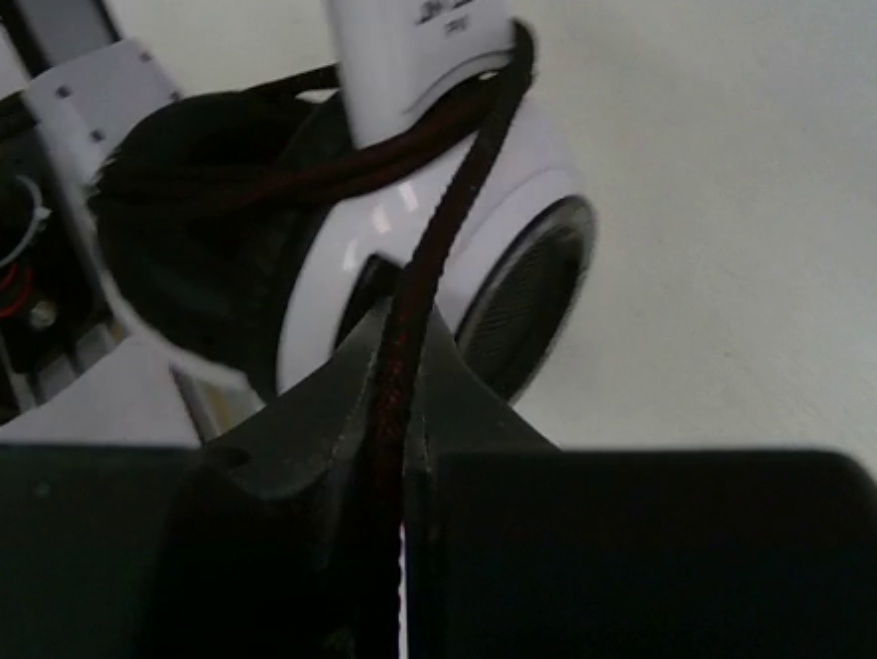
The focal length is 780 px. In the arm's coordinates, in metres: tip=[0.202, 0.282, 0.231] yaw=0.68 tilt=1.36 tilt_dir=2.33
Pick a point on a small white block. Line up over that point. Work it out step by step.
Small white block: pixel (419, 36)
Spot straight below the gripper: (603, 474)
Error right in the picture ≈ 0.010 m (measured parallel to the ground, though from here the point appears left of the landing spot)
Error up in the picture ≈ 0.050 m
Picture right, in the arm's axes = (cos(yaw), sin(yaw)) = (cos(0.68), sin(0.68)) = (0.778, 0.629)
Picture up, in the arm's axes = (-sin(yaw), cos(yaw)) = (-0.629, 0.778)
Move = error right × picture right + error up × picture up = 0.010 × (0.778, 0.629) + 0.050 × (-0.629, 0.778) = (-0.024, 0.045) m
Target = tip + move = (0.202, 0.282) + (-0.024, 0.045) = (0.178, 0.327) m
Distance to move = √((-0.024)² + 0.045²) = 0.051 m
Lined up before the move (within 0.02 m)? 0.051 ≥ 0.02, so no
